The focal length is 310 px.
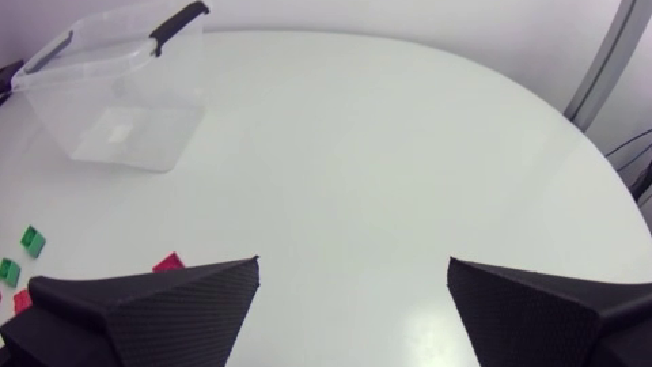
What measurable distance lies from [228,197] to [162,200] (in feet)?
0.29

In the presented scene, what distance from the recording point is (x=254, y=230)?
12.77 inches

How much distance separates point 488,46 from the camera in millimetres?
648

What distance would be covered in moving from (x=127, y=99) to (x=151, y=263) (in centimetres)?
17.3

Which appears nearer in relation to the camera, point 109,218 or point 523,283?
point 523,283

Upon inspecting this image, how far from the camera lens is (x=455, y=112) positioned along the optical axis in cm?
48.2

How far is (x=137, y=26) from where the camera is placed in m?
0.36

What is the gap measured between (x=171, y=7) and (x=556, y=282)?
476 mm

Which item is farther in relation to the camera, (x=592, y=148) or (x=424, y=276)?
(x=592, y=148)

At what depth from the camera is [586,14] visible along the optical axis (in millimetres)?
499

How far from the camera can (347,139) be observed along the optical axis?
421 mm

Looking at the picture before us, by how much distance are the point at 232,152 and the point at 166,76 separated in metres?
0.14

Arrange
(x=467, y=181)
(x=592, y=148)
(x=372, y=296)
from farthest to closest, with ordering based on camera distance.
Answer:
(x=592, y=148) → (x=467, y=181) → (x=372, y=296)

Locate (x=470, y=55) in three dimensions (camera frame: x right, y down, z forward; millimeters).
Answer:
(360, -331, 676)

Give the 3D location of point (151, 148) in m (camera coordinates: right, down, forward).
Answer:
(-0.255, -0.050, 0.397)

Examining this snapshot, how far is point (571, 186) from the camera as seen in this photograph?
38.6 centimetres

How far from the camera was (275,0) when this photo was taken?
0.61m

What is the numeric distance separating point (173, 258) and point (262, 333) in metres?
0.11

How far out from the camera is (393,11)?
61.6 cm

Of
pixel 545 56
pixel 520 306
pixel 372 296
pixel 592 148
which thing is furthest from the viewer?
pixel 545 56

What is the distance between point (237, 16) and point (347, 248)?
24.27 inches

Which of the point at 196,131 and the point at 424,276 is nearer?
the point at 424,276

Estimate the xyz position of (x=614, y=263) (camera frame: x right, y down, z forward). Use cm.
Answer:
(41.8, 11.8, 29.3)
